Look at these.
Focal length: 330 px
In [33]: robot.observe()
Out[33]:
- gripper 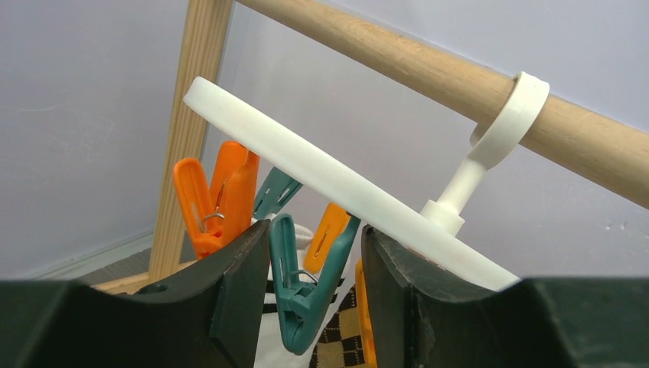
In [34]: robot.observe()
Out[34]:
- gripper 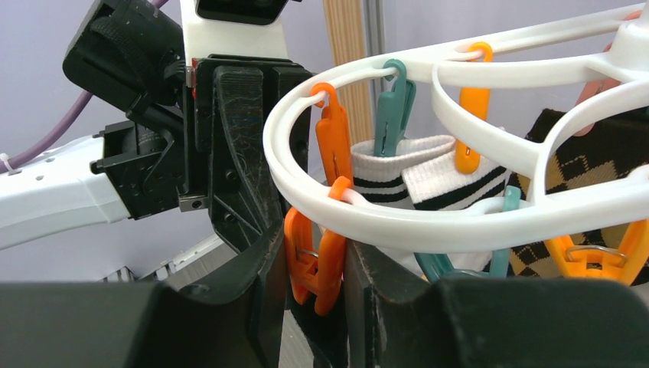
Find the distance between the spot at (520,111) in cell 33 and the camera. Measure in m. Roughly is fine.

0.16 meters.

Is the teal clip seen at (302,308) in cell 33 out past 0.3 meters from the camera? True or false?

False.

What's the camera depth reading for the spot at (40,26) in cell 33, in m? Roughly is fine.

0.45 meters.

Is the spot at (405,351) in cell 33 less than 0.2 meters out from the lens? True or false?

True.

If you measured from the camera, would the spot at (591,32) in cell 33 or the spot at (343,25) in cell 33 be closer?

The spot at (343,25) in cell 33.

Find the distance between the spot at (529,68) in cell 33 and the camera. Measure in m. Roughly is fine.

0.46 meters.

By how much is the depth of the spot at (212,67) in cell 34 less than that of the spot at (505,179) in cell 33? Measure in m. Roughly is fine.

0.34 meters.

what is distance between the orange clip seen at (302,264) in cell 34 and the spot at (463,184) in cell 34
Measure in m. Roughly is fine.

0.13 meters.

